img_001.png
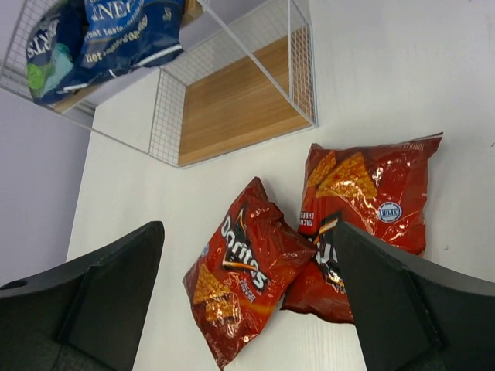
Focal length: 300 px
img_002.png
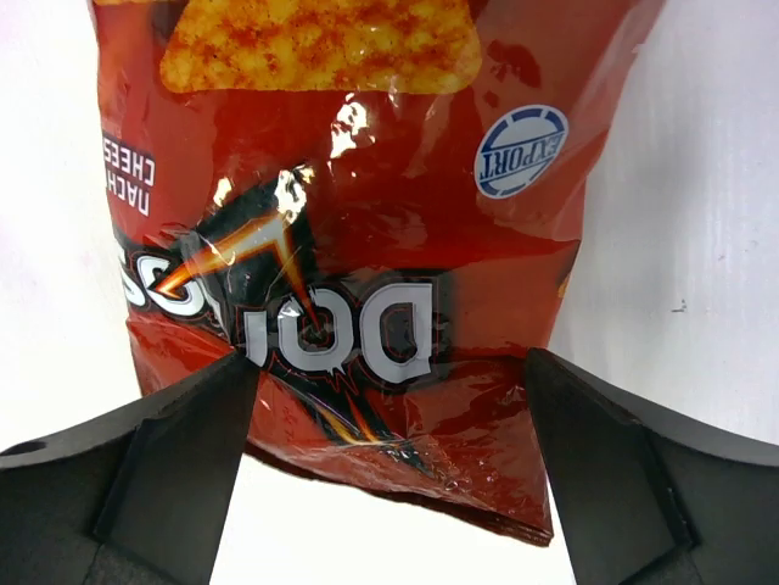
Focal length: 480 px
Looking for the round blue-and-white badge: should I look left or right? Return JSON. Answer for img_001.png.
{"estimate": "right"}
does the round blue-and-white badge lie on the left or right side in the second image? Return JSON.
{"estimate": "right"}
